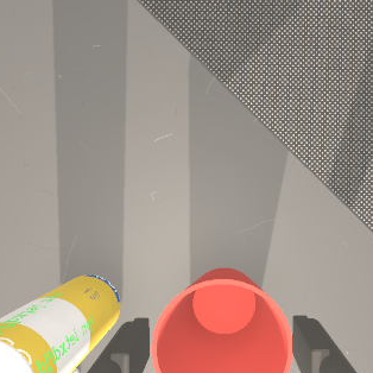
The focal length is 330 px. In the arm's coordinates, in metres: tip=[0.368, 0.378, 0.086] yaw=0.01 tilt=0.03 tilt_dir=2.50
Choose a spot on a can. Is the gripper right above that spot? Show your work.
Can: pixel (20, 354)
Going straight down, the gripper lands at: (224, 274)
Offset right in the picture: about -0.097 m
Offset up in the picture: about -0.013 m
Picture right, in the arm's axes = (cos(yaw), sin(yaw)) = (cos(0.01), sin(0.01)) = (1.000, 0.010)
Picture up, in the arm's axes = (-sin(yaw), cos(yaw)) = (-0.010, 1.000)
Move = offset right * picture right + offset up * picture up = -0.097 * (1.000, 0.010) + (-0.013) * (-0.010, 1.000) = (-0.097, -0.014) m
Target = tip + move = (0.368, 0.378) + (-0.097, -0.014) = (0.271, 0.364) m
Distance to move = sqrt((-0.097)^2 + (-0.014)^2) = 0.098 m
Lined up (within 0.02 m)? 0.098 >= 0.02, so no
